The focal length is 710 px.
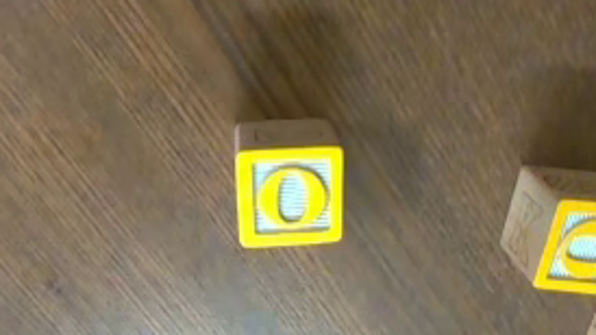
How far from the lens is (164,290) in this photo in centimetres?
24.4

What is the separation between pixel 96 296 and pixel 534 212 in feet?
0.49

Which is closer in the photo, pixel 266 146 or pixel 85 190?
pixel 266 146

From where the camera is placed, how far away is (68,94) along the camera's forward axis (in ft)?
0.72

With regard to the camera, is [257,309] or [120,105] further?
[257,309]

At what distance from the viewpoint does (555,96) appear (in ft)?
0.77

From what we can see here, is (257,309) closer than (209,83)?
No

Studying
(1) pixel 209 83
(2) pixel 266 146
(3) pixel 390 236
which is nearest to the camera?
(2) pixel 266 146

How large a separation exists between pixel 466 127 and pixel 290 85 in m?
0.06

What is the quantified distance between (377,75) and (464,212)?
57mm

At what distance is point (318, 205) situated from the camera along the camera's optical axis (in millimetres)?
205

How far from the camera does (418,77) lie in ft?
0.74

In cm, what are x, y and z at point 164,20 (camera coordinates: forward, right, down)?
(21.4, -4.1, -4.4)

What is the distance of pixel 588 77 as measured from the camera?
9.14 inches

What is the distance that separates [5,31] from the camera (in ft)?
0.69

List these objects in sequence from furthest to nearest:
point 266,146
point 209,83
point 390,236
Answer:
point 390,236 > point 209,83 > point 266,146

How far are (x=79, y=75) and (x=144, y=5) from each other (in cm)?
3.0

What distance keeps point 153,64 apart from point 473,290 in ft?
0.45

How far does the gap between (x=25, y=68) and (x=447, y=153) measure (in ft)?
0.45

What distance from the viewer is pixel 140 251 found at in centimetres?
23.8

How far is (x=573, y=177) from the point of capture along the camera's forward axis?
23.3 cm

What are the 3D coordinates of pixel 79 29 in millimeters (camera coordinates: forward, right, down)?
(212, -66, -42)

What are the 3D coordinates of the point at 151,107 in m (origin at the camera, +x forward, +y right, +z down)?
(0.222, -0.047, -0.019)
